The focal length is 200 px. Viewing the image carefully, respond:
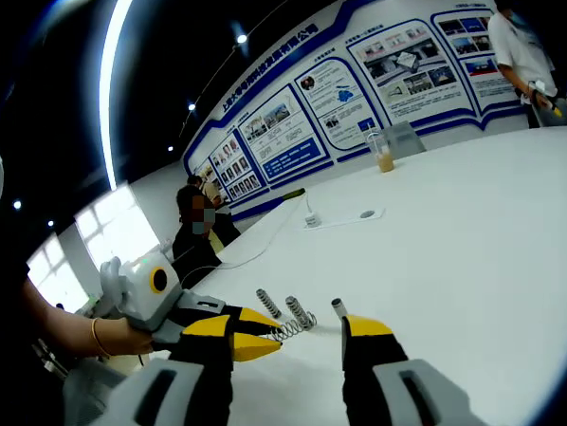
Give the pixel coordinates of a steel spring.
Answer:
(283, 329)

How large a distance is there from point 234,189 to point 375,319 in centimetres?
384.2

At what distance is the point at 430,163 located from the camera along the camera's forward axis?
583 millimetres

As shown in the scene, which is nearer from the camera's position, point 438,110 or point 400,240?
point 400,240

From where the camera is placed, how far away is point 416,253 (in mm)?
259

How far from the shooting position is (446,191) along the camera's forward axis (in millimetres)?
364

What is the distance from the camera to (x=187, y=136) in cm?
396.4

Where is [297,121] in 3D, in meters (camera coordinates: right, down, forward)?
(0.168, -1.164, 2.356)

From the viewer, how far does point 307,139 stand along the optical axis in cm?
240.9

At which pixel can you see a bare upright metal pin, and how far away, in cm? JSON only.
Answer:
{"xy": [339, 309], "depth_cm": 18.8}

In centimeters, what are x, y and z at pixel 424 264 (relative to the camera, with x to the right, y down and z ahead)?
(20.4, 7.2, 23.0)

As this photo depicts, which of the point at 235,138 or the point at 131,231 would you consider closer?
the point at 235,138

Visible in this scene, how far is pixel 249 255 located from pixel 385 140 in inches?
27.57

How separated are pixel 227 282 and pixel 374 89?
6.965 feet

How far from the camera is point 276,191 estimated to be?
10.534ft

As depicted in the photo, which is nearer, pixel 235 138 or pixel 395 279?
pixel 395 279

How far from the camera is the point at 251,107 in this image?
262.2 centimetres

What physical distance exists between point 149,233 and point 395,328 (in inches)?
193.64

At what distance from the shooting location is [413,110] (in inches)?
58.02
